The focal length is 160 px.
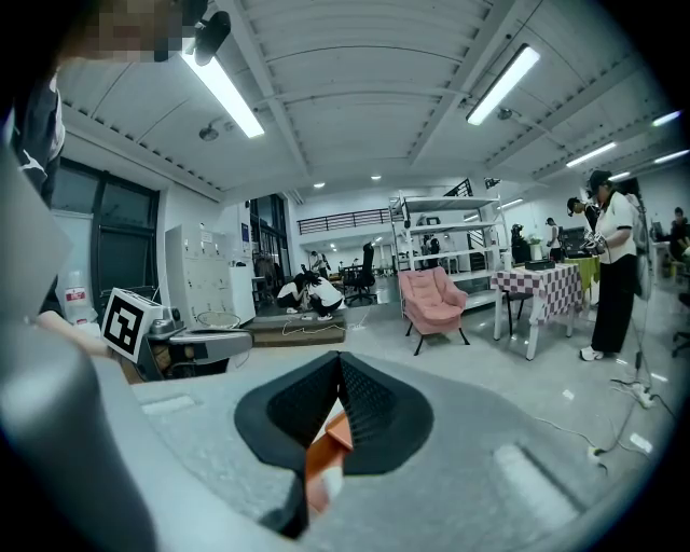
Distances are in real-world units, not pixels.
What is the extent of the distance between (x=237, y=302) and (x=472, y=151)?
520.5 centimetres

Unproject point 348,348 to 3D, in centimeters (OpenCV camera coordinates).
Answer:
(10.1, 96.5, 197.8)

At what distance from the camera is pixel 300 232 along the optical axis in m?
5.589

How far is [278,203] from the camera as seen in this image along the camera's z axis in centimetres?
527.7

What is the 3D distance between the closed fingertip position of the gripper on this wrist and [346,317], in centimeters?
275.2

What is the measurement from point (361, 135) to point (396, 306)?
284.5cm

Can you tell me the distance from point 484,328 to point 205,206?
4.932 metres

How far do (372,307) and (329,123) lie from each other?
2.883 metres

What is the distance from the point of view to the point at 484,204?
7.598 ft

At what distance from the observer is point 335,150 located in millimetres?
2300

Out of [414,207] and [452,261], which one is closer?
[414,207]

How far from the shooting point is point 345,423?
0.245 m

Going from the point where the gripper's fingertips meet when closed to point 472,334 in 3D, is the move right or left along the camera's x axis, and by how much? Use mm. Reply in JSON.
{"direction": "right", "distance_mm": 1637}

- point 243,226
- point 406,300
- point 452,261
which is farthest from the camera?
point 452,261

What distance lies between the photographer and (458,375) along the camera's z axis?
3.552 feet

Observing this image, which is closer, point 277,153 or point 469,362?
point 469,362

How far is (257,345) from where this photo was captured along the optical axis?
88.68 inches

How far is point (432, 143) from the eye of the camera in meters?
2.139

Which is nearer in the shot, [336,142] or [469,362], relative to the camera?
[469,362]

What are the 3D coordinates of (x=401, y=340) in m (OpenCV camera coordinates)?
(0.786, 0.867, 1.962)

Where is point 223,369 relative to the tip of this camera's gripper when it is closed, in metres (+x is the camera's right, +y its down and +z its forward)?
(-0.146, 0.073, 0.063)

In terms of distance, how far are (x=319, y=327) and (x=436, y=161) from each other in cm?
378.1

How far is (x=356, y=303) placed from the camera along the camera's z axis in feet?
9.827

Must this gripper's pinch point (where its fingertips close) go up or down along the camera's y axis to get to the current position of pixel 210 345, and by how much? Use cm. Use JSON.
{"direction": "down", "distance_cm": 3.3}

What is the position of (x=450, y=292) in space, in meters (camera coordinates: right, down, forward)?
(1.275, 0.228, 1.701)

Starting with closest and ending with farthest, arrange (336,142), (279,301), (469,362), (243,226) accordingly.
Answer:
1. (469,362)
2. (336,142)
3. (279,301)
4. (243,226)

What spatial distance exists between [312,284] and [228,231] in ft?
7.814
